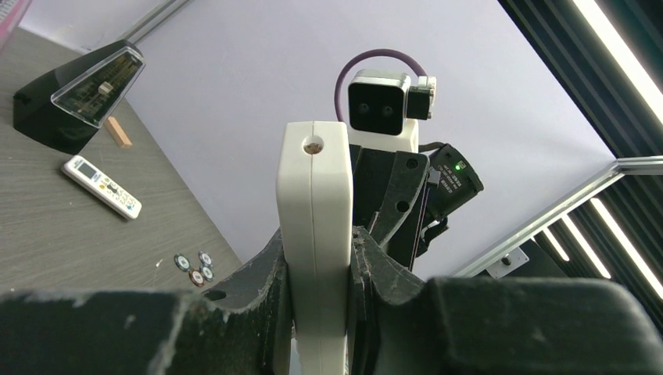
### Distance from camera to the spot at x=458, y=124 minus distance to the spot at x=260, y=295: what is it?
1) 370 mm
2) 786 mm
2

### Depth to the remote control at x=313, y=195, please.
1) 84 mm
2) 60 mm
1

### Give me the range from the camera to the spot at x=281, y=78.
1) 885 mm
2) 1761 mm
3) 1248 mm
1

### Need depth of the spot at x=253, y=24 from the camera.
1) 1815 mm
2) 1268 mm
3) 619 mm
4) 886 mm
4

